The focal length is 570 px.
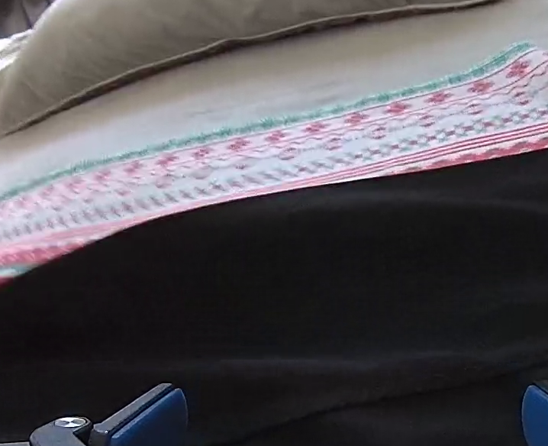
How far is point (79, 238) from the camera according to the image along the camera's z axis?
0.343m

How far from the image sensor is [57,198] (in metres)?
0.414

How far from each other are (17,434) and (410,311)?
14.8 centimetres

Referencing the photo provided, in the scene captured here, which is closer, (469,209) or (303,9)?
(469,209)

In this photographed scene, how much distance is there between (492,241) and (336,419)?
0.087m

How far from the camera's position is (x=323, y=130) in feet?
1.165

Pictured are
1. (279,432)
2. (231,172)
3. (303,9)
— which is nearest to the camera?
(279,432)

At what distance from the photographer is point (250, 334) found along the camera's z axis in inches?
7.89

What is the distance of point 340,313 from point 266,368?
32 millimetres

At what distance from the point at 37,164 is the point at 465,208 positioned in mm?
426

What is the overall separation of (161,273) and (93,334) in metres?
0.039

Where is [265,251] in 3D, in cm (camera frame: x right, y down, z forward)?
(-0.3, 1.1, 21.3)

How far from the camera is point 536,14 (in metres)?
0.429

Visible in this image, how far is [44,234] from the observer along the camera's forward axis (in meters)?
0.365

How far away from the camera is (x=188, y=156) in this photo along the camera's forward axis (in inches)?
15.44

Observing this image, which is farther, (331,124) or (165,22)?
(165,22)

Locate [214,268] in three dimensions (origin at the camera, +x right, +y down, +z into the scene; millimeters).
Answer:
(-23, 17, 215)

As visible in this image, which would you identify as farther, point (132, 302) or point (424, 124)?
point (424, 124)

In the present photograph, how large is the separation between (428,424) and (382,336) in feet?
0.167

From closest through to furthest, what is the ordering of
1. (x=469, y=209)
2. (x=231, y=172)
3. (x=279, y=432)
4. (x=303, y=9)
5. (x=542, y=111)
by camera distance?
(x=279, y=432) → (x=469, y=209) → (x=542, y=111) → (x=231, y=172) → (x=303, y=9)

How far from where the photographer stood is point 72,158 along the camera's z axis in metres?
0.480

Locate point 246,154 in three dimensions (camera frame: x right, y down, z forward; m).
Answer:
(-0.018, -0.044, 0.363)

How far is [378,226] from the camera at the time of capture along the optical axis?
8.22 inches
